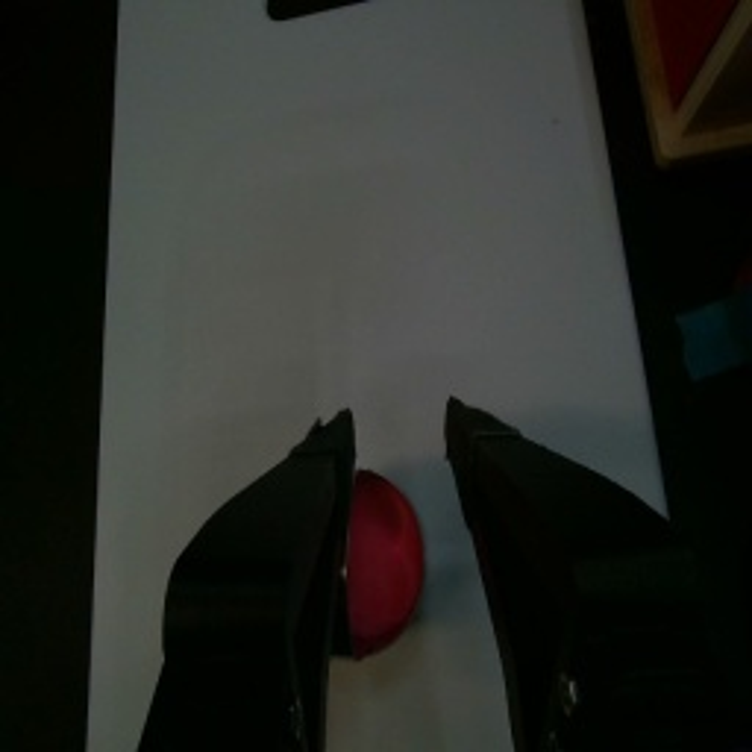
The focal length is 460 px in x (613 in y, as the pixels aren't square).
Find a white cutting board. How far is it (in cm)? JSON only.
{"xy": [353, 265], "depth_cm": 23.9}
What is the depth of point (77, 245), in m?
0.264
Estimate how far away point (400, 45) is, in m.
0.257
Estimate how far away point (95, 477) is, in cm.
23.9
